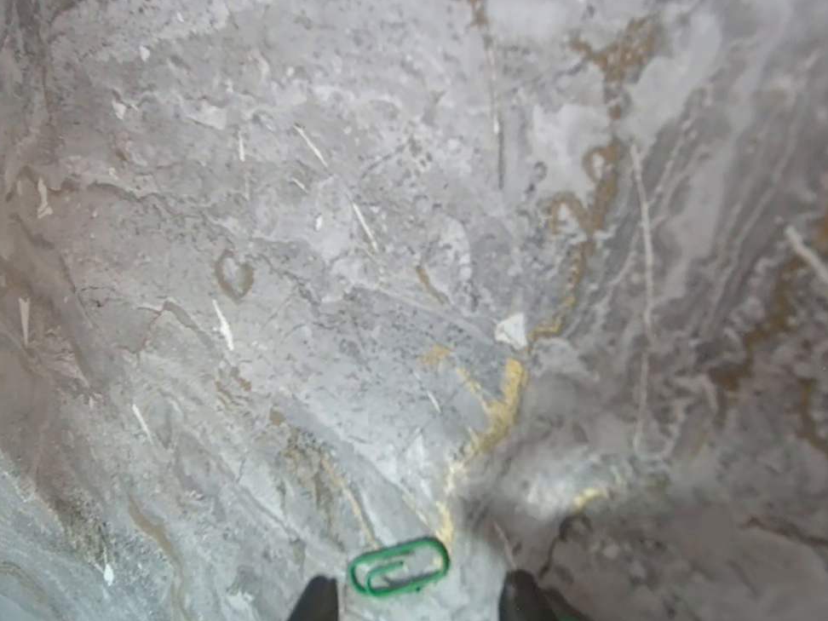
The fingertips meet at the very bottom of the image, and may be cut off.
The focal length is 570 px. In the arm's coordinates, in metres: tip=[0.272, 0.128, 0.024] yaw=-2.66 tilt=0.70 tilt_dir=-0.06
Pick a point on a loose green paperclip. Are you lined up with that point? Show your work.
Loose green paperclip: at (400, 566)
Going straight down, the gripper lands at: (477, 560)
Gap right in the picture: about -0.018 m
Gap up in the picture: about -0.007 m
Picture right, in the arm's axes = (cos(yaw), sin(yaw)) = (cos(-2.66), sin(-2.66)) = (-0.886, -0.463)
Picture up, in the arm's axes = (-sin(yaw), cos(yaw)) = (0.463, -0.886)
Move = gap right * picture right + gap up * picture up = -0.018 * (-0.886, -0.463) + (-0.007) * (0.463, -0.886) = (0.013, 0.015) m
Target = tip + move = (0.272, 0.128) + (0.013, 0.015) = (0.285, 0.143) m
Length of the move = sqrt(0.013^2 + 0.015^2) = 0.01985 m
Lined up (within 0.02 m)? 0.01985 < 0.02, so yes
